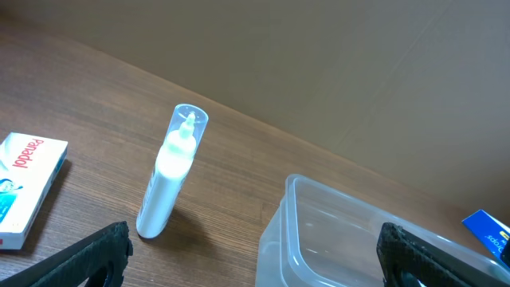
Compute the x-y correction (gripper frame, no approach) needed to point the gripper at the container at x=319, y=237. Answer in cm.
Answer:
right by 7.9 centimetres, down by 17.0 centimetres
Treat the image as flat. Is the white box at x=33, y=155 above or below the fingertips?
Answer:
above
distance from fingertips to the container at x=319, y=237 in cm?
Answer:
24.8 centimetres
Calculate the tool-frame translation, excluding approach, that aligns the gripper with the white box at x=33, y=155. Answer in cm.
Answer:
left by 21.5 centimetres, down by 4.6 centimetres
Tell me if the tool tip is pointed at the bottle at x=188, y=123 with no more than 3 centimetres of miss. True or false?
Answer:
false
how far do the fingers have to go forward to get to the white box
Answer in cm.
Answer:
14.7 centimetres
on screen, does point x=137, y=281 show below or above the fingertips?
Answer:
below
